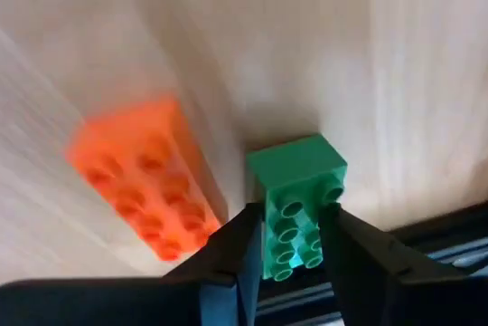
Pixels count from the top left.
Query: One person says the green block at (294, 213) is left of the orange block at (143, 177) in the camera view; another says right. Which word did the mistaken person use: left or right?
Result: Left.
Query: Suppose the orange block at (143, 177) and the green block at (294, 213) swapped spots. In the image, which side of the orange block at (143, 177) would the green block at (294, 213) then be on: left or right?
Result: Left.
